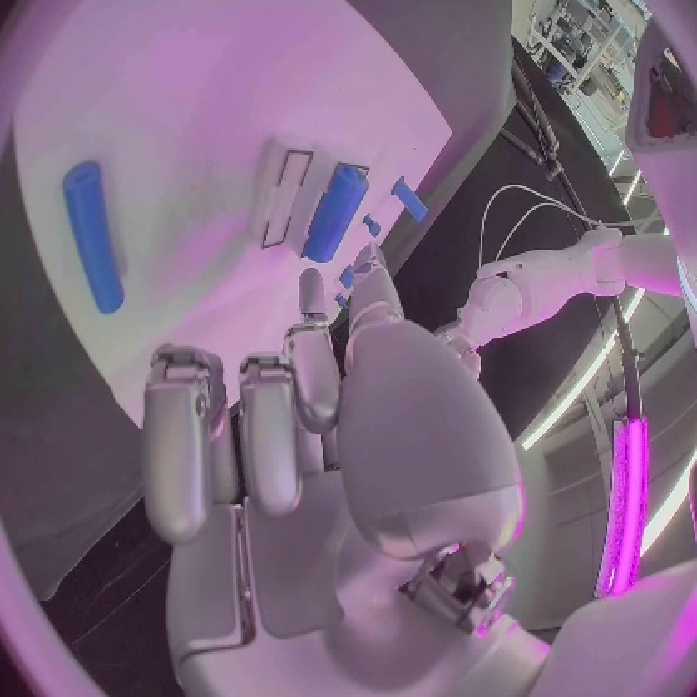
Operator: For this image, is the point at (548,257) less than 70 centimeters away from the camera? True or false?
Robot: true
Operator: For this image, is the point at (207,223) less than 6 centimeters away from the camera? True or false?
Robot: false
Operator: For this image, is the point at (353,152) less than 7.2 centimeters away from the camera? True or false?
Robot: false
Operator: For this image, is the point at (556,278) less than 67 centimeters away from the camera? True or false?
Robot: true
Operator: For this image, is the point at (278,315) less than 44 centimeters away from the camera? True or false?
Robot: true
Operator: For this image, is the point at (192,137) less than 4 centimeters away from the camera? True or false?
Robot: false
